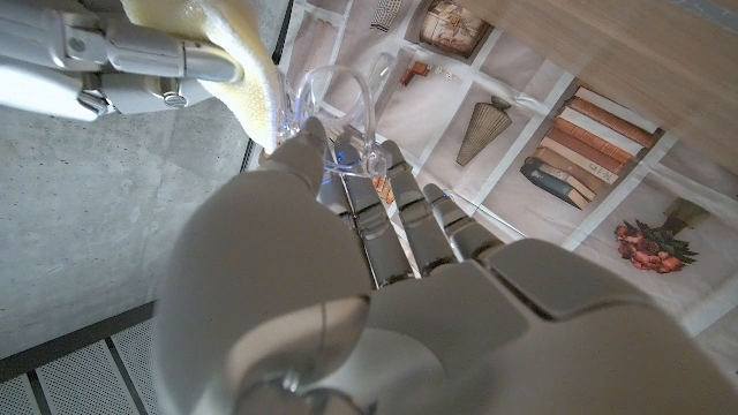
the point at (619, 229) depth:
0.43 metres
distance camera to the point at (136, 278):
1.08 metres
the point at (115, 239) z distance from camera:
0.90 metres
camera depth of the point at (386, 133):
0.64 metres
the point at (615, 159) range from camera:
0.43 metres
range to the point at (570, 157):
0.46 metres
the point at (550, 46) distance from lens:
0.41 metres
distance between the point at (615, 159) and the point at (115, 239):
1.37 metres
